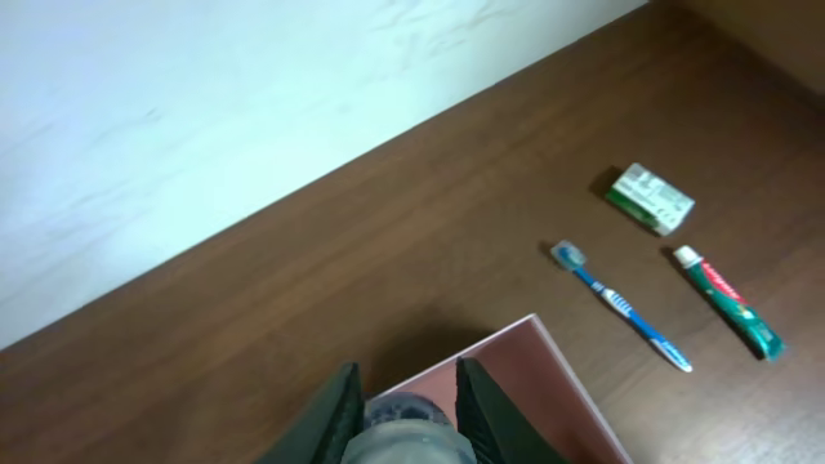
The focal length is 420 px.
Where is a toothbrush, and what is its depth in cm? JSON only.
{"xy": [569, 257], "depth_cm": 49.1}
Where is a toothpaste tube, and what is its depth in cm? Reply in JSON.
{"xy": [703, 275], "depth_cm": 48.0}
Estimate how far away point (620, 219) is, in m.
0.533
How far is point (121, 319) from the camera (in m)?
0.482
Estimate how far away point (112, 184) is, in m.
0.384
